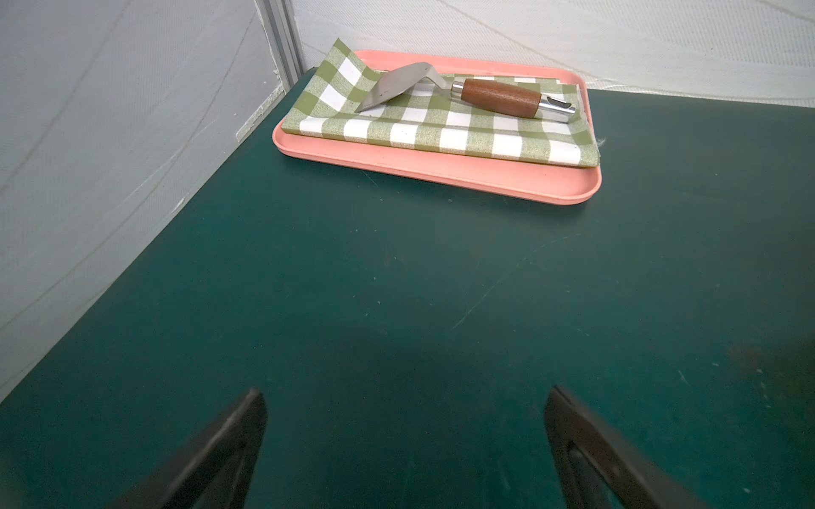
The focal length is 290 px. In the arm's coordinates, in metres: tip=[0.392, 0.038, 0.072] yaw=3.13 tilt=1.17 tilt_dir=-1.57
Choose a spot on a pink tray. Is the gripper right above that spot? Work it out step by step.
Pink tray: pixel (541, 183)
Spot straight below the gripper: (408, 440)
Error right in the image: about 0.115 m
Error up in the image: about 0.172 m
Image right, in the arm's axes = (cos(yaw), sin(yaw)) = (cos(3.13), sin(3.13)) = (-1.000, 0.012)
Image up, in the arm's axes = (-sin(yaw), cos(yaw)) = (-0.012, -1.000)
Move = error right * image right + error up * image up = 0.115 * (-1.000, 0.012) + 0.172 * (-0.012, -1.000) = (-0.117, -0.171) m
Goal = tip + move = (0.392, 0.038) + (-0.117, -0.171) = (0.275, -0.133) m
Length of the move = sqrt((-0.117)^2 + (-0.171)^2) = 0.207 m
Lined up (within 0.02 m)? 0.207 >= 0.02, so no
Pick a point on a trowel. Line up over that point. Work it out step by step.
Trowel: pixel (502, 98)
Spot straight below the gripper: (408, 440)
Error right in the image: about 0.103 m
Error up in the image: about 0.282 m
Image right, in the arm's axes = (cos(yaw), sin(yaw)) = (cos(3.13), sin(3.13)) = (-1.000, 0.012)
Image up, in the arm's axes = (-sin(yaw), cos(yaw)) = (-0.012, -1.000)
Move = error right * image right + error up * image up = 0.103 * (-1.000, 0.012) + 0.282 * (-0.012, -1.000) = (-0.106, -0.281) m
Goal = tip + move = (0.392, 0.038) + (-0.106, -0.281) = (0.286, -0.243) m
Length of the move = sqrt((-0.106)^2 + (-0.281)^2) = 0.300 m
Lined up before the move (within 0.02 m)? 0.300 >= 0.02, so no
